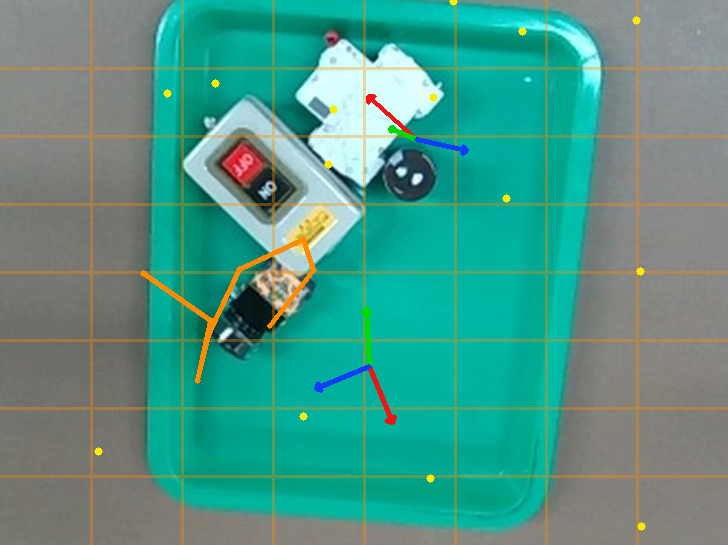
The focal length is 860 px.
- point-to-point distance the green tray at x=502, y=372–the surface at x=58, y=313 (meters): 0.298
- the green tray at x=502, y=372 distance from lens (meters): 0.567
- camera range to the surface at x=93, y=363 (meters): 0.577
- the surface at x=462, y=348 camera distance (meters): 0.564
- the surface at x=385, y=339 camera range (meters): 0.565
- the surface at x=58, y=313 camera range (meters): 0.570
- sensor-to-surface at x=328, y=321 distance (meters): 0.564
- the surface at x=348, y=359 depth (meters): 0.569
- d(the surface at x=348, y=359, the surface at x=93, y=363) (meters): 0.172
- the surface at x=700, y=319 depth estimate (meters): 0.556
